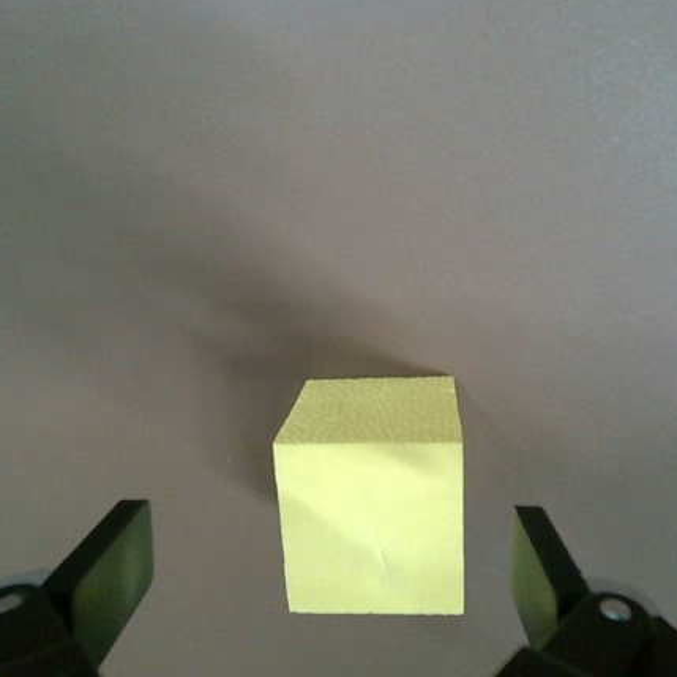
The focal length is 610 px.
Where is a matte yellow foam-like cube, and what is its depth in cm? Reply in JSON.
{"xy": [368, 448], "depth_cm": 19.0}
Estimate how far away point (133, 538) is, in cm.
14.0
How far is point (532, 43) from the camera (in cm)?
20.1
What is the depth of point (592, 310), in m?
0.230
